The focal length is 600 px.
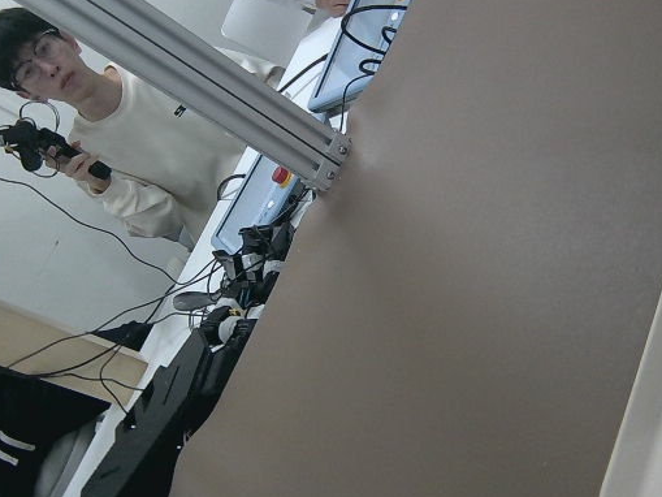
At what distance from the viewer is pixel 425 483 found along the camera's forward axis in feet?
1.257

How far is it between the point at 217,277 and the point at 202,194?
0.581 metres

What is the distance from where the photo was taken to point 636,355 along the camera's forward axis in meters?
0.307

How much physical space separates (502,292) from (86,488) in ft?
1.979

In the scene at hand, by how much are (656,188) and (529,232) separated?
3.45 inches

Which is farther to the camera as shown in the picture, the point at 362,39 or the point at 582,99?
the point at 362,39

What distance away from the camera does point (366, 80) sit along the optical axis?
3.057ft

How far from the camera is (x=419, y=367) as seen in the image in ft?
1.429

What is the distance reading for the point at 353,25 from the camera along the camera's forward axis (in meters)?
1.088

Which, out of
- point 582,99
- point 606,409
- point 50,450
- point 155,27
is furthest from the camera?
point 50,450

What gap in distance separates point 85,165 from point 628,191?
121.5 centimetres

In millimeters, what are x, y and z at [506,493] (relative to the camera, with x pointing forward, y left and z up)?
(334, -97, -135)

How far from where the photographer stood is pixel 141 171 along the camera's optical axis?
1.556 meters

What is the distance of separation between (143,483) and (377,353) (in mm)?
356

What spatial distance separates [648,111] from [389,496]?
300mm

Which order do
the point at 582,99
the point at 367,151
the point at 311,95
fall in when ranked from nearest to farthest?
the point at 582,99 < the point at 367,151 < the point at 311,95

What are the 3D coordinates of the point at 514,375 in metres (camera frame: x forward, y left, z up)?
(0.364, -0.111, -0.077)

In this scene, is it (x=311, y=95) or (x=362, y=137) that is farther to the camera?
(x=311, y=95)

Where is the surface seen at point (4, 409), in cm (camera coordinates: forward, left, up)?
(148.1, 76.8, -37.8)

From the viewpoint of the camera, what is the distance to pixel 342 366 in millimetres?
512

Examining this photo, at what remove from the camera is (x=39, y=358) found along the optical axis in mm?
1116

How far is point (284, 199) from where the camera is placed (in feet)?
3.225

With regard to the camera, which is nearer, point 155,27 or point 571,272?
point 571,272
